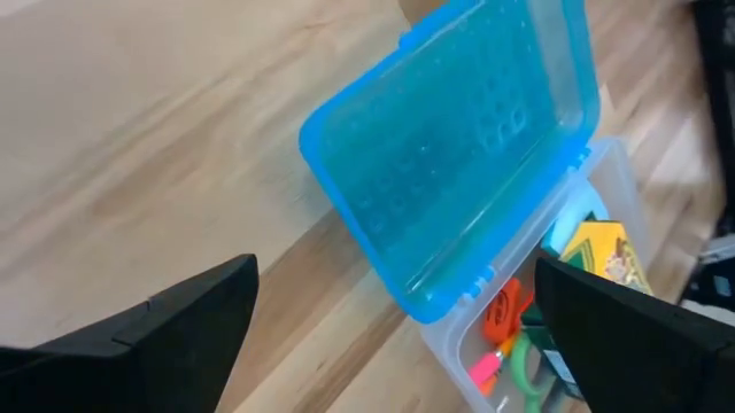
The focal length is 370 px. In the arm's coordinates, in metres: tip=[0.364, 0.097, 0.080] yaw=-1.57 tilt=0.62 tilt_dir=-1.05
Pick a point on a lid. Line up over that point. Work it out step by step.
Lid: at (442, 143)
Where the gripper would land: (289, 237)
Error right in the picture ≈ 0.101 m
Error up in the picture ≈ 0.055 m
Picture right, in the arm's axes = (cos(yaw), sin(yaw)) = (cos(-1.57), sin(-1.57)) = (0.001, -1.000)
Picture up, in the arm's axes = (-sin(yaw), cos(yaw)) = (1.000, 0.001)
Move = error right × picture right + error up × picture up = 0.101 × (0.001, -1.000) + 0.055 × (1.000, 0.001) = (0.055, -0.101) m
Goal = tip + move = (0.364, 0.097) + (0.055, -0.101) = (0.419, -0.004) m
Length of the move = √(0.055² + (-0.101)²) = 0.115 m
Already lined up (within 0.02 m)? 0.115 ≥ 0.02, so no
